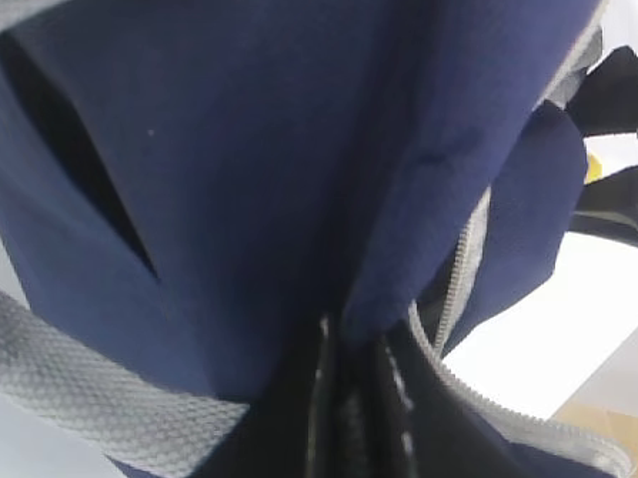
in the picture how much farther away point (460, 358) is than point (411, 214) Answer: 26.9 cm
Estimate the true distance between point (411, 214) and point (394, 317). Answer: 1.6 cm
Point (466, 377) is it farther from camera than point (394, 317)? Answer: Yes
please estimate depth for point (584, 240) Answer: 44.9 cm
Please report the distance between the lens and point (578, 351). Answer: 44.6 cm
Quick one: depth of point (246, 381)? Answer: 12.3 cm
